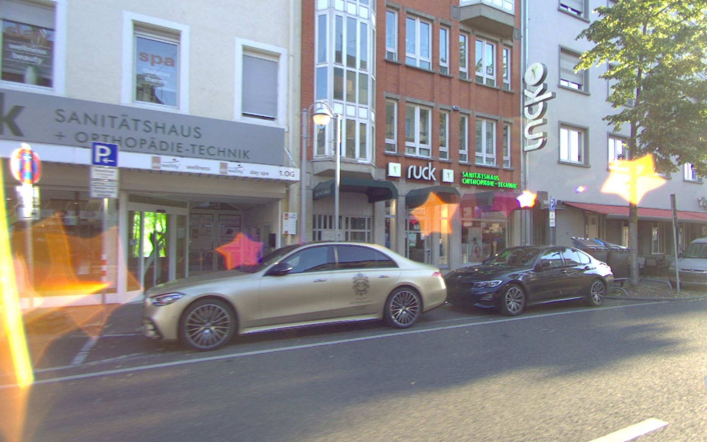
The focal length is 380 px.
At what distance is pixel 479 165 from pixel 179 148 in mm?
9920

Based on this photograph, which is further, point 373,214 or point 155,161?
point 373,214

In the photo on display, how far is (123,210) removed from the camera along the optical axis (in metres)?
8.75

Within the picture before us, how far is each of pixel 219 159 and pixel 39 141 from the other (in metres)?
3.15

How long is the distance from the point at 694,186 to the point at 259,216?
23.7m

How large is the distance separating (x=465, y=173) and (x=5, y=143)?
468 inches

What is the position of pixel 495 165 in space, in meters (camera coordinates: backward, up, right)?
(-13.89, 1.98, 5.22)

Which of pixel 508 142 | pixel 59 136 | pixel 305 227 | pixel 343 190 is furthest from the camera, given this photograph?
pixel 508 142

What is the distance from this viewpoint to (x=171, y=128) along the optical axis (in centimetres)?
808

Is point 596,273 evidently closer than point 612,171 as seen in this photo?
Yes

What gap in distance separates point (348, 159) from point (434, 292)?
5150mm

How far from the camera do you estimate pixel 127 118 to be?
7.68 meters

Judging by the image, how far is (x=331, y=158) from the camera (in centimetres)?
1052

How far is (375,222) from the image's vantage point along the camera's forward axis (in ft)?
37.9

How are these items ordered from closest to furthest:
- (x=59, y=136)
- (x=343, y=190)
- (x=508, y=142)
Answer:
(x=59, y=136)
(x=343, y=190)
(x=508, y=142)

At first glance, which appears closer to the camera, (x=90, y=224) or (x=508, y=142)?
(x=90, y=224)

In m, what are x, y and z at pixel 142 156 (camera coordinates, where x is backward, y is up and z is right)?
(-7.65, 1.23, -4.24)

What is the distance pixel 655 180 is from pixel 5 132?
24760mm

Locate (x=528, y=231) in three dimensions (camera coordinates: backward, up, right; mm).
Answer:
(-14660, -395, 6815)

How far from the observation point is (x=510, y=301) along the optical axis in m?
7.73

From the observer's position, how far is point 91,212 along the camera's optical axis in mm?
13010

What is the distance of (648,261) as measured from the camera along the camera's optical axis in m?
16.9

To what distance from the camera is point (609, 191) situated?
17.2m
